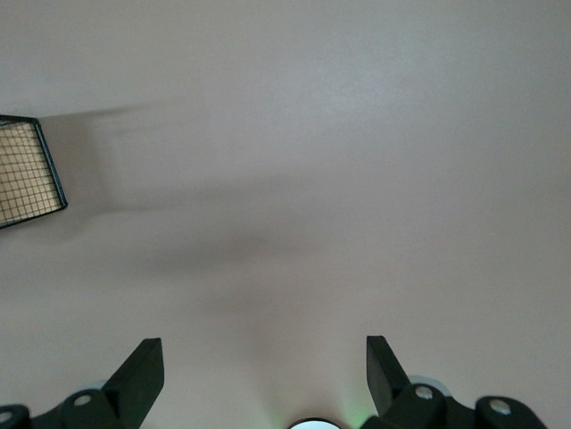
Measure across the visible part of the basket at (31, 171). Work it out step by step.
Actual size ≈ 16.7 cm
Edge pixels: (33, 118), (33, 218)
Apparent size = 218 - 118 = 100 px
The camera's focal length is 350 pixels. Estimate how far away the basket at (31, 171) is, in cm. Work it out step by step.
Distance from the camera = focal length × actual size / apparent size = 350 × 16.7 / 100 = 58.5 cm
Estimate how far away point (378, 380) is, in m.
0.13
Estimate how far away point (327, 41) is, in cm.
53.7
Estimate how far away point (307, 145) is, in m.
0.58
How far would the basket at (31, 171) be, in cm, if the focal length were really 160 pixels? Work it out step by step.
Distance from the camera = focal length × actual size / apparent size = 160 × 16.7 / 100 = 26.7 cm
